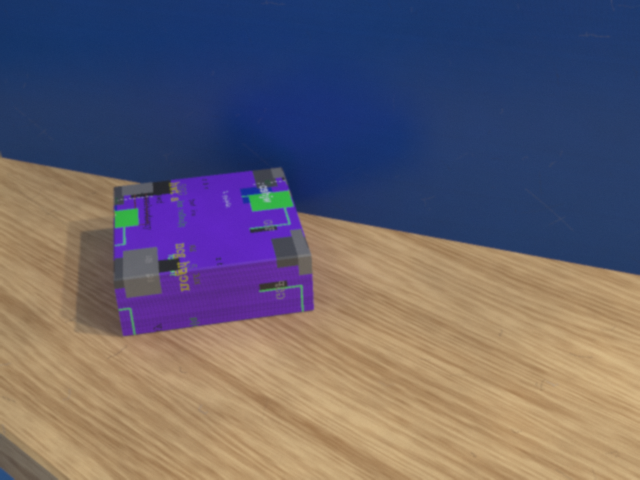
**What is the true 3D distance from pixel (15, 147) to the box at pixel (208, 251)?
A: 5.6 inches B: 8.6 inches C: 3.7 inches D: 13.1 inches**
B

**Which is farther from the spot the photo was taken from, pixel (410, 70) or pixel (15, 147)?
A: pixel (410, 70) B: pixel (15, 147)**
B

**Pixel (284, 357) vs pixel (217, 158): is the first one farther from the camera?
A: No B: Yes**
A

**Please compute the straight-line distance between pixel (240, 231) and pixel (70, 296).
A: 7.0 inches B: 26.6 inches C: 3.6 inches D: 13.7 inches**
C

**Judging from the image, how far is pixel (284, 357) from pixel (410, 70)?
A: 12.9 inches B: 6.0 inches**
B

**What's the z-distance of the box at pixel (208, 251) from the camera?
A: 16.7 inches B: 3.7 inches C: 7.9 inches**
A

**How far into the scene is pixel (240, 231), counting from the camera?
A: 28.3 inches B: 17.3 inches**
B

